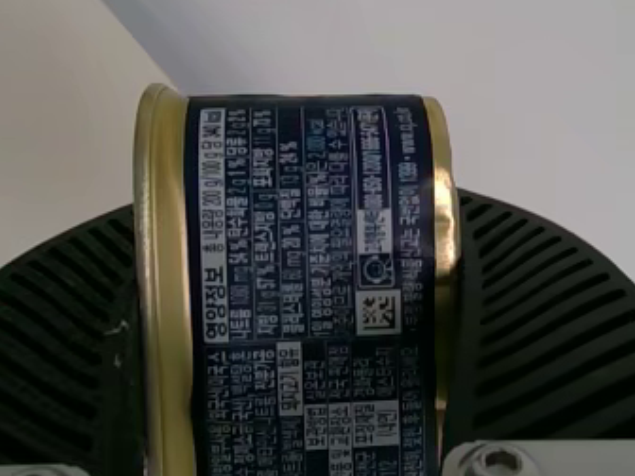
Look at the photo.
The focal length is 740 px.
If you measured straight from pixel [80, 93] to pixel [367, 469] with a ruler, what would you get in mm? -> Around 424 millimeters
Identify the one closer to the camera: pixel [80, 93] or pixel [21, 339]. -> Pixel [21, 339]
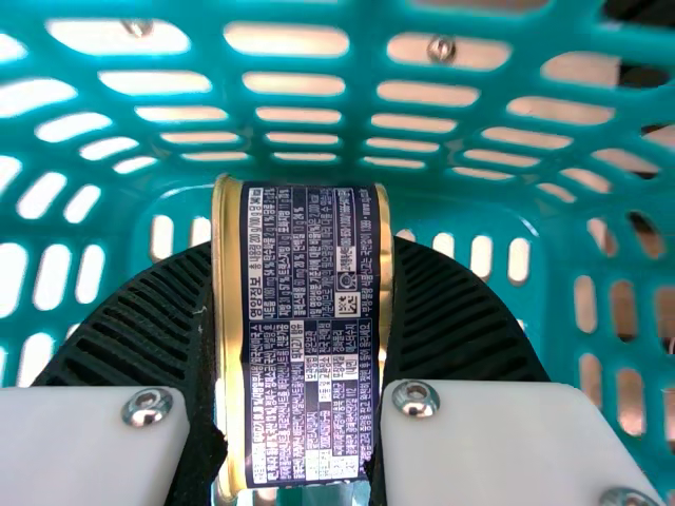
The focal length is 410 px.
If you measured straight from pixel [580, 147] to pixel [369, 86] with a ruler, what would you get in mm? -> Around 72 millimeters
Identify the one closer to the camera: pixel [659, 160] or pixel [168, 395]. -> Pixel [168, 395]
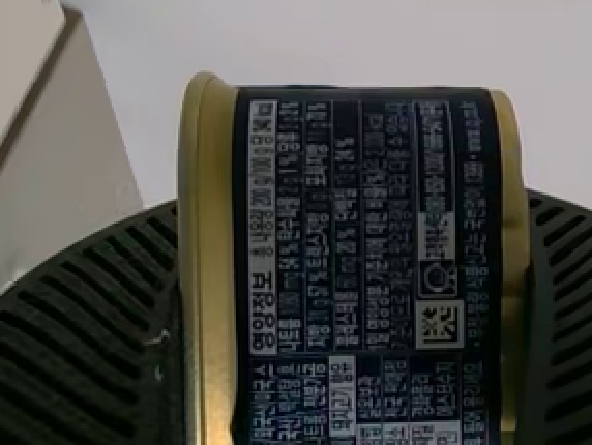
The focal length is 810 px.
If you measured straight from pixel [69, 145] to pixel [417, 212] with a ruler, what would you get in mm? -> Around 1139 millimeters
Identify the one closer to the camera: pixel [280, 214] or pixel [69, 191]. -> Pixel [280, 214]
